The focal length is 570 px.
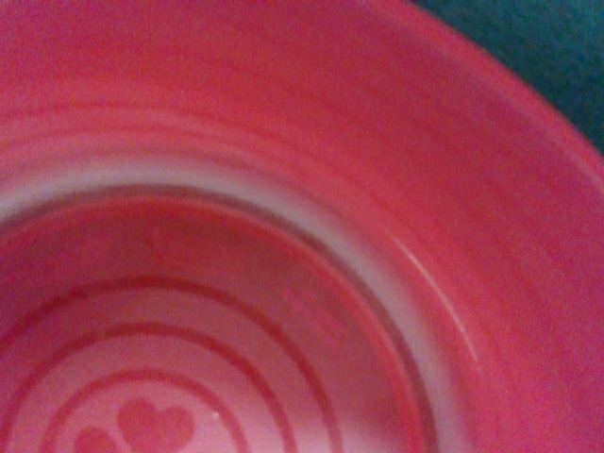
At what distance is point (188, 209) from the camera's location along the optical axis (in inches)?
3.29

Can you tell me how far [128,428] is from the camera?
8.4cm

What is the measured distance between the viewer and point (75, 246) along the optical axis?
3.32 inches

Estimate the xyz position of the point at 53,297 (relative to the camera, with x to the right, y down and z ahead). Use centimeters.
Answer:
(-3.7, 1.0, 8.5)

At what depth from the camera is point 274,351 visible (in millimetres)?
84

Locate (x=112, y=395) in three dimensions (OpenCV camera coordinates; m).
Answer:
(-0.028, 0.025, 0.085)

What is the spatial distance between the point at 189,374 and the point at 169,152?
33 mm

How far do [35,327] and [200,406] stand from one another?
2.7cm

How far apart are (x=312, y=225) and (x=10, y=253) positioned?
0.04 m

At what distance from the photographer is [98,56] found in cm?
5.8

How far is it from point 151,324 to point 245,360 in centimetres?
1.5

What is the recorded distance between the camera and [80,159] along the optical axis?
0.08 meters

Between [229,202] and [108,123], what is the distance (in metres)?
0.02

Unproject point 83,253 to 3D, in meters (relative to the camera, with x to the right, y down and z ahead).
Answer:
(-0.032, 0.004, 0.084)

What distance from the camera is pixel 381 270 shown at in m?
0.08

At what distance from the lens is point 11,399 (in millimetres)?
85

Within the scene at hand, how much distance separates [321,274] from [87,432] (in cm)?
4.1

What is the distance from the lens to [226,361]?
3.32 inches
